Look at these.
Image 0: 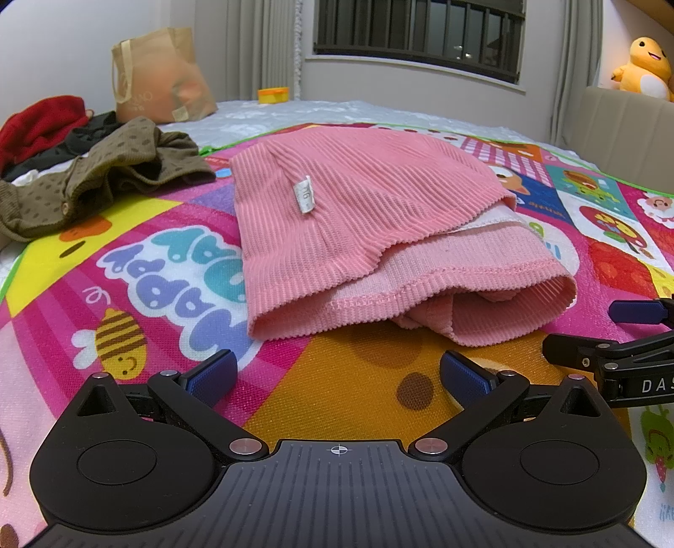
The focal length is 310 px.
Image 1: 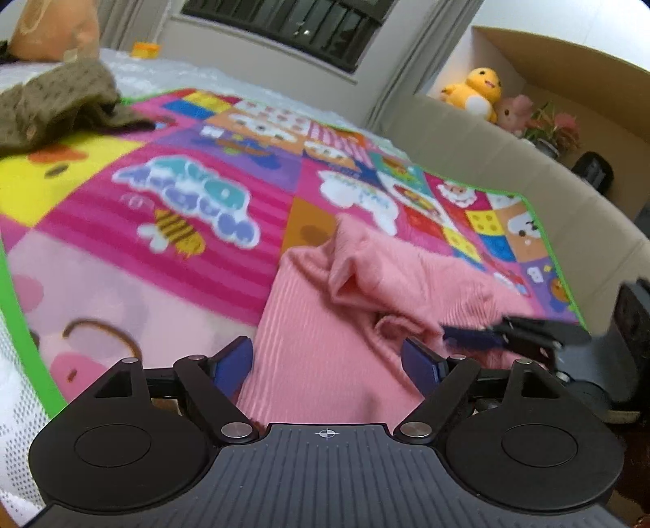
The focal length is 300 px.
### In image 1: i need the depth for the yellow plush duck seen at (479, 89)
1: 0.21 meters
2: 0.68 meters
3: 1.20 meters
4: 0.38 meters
3

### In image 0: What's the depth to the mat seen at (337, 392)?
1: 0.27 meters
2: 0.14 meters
2

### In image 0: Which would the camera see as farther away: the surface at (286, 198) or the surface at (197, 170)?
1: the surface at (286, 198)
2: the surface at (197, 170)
2

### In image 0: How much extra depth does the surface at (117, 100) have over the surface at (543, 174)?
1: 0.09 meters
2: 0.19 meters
2

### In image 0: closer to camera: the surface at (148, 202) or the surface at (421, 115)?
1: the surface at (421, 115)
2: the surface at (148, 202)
2

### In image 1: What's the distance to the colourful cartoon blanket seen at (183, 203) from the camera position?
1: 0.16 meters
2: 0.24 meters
2

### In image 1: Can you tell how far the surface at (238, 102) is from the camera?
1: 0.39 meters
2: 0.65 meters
2

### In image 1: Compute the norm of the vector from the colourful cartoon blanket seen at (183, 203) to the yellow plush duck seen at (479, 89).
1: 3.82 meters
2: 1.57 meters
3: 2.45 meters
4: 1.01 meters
2

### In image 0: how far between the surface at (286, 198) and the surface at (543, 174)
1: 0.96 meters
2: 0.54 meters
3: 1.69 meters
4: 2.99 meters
2

